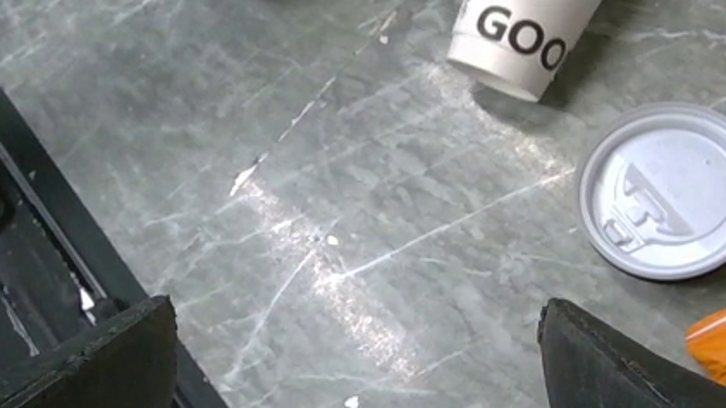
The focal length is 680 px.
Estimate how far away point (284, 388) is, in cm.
45.2
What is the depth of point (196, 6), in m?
0.531
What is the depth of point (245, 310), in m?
0.473
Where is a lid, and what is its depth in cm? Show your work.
Position in the image: (673, 181)
Edges: (672, 104), (672, 279)
Size in pixels = 279 − 104 = 175 px
True size ≈ 9.4 cm
Depth = focal length × true size / size in pixels = 680 × 9.4 / 175 = 36.5 cm
